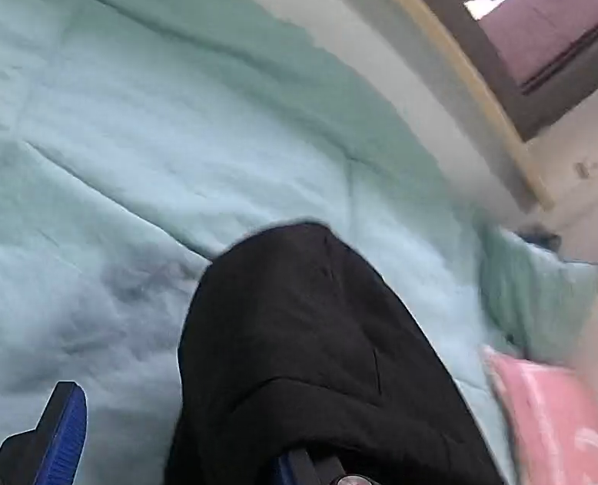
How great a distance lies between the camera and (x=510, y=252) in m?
0.793

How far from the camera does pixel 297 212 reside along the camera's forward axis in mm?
442

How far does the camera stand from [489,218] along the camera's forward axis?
865 mm

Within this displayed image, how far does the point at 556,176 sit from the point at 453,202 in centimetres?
31.0

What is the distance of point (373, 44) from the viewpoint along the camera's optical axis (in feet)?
2.026

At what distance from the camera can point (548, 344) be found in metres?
0.820

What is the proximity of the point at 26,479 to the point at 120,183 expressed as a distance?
0.786ft

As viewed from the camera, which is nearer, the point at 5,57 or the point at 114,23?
the point at 5,57

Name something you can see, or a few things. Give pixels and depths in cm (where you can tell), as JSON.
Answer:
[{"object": "pink towel-covered pillow", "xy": [559, 429], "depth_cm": 67.3}, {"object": "hood", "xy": [306, 360]}]

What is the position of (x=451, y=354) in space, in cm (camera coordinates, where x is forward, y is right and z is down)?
(59.9, 20.7, 14.1)

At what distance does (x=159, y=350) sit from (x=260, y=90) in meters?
0.327

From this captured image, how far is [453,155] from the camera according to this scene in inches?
31.72

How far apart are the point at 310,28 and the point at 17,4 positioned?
386mm

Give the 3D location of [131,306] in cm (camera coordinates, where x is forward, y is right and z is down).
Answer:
(25.1, -9.2, 3.6)

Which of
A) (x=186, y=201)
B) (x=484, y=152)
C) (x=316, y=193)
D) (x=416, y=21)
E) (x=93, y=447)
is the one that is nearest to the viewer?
(x=93, y=447)

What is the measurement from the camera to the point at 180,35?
0.425 m

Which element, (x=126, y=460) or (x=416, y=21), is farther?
(x=416, y=21)

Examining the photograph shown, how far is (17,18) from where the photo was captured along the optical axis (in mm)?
269
